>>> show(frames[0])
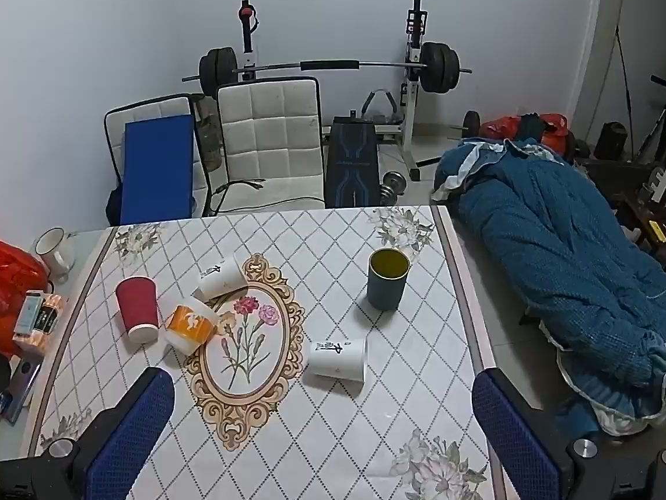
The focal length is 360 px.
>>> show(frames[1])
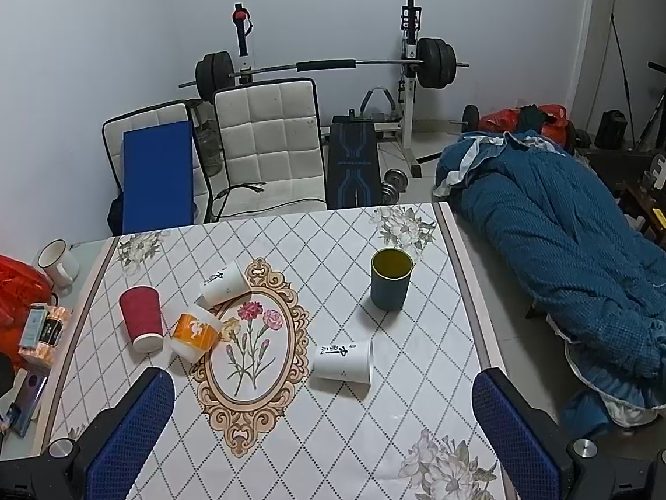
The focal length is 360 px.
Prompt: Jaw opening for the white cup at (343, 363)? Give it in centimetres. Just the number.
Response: 5.9

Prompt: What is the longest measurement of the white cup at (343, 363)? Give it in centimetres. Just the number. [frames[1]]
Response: 9.2

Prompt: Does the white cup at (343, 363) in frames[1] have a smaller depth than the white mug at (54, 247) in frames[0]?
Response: yes

